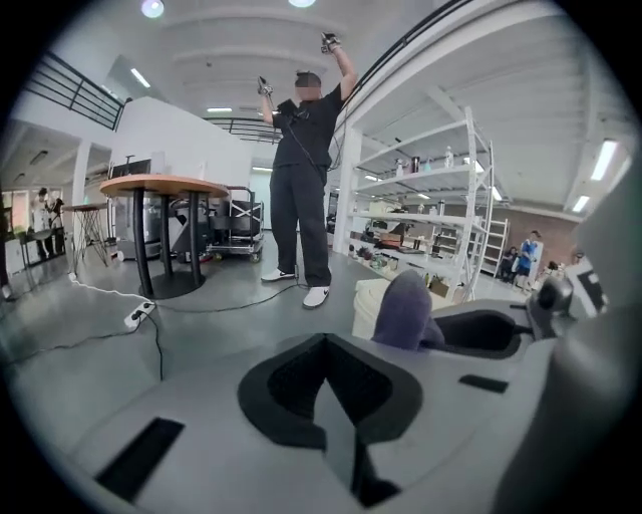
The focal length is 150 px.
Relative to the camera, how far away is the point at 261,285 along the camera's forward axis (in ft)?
3.840

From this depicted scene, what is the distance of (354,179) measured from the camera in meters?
2.450

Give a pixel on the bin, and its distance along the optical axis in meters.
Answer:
(368, 306), 0.294 meters

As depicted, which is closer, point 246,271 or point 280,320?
point 280,320

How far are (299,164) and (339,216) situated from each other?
5.947ft

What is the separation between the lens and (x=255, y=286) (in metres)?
1.139

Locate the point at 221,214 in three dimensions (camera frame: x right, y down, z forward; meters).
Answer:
(-1.553, -0.671, 2.008)

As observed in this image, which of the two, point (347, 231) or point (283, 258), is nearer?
point (283, 258)

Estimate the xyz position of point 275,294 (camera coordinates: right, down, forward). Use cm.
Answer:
(-35.1, 26.6, 106.6)

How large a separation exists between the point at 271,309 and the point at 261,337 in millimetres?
244

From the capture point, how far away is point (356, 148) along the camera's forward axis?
7.626ft

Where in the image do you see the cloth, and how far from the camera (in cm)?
(401, 310), 9.2 cm

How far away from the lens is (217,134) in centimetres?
219.1

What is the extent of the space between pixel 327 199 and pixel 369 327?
20.073 ft

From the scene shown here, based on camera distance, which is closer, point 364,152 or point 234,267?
point 234,267

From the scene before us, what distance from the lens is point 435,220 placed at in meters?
1.094

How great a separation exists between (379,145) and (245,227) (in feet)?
11.045

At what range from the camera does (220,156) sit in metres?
2.343

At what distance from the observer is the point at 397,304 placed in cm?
9.6
